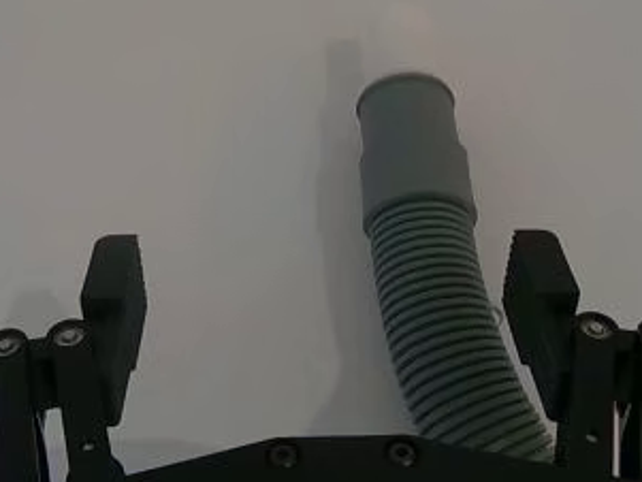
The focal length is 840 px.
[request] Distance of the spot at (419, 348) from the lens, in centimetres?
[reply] About 17.6 cm
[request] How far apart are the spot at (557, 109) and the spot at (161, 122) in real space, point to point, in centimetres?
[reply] About 12.1 cm
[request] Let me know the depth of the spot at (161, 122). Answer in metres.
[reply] About 0.263 m
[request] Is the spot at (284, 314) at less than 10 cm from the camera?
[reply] No
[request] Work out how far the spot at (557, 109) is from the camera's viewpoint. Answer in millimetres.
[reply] About 242 mm
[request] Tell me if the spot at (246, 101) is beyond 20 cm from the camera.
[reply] Yes
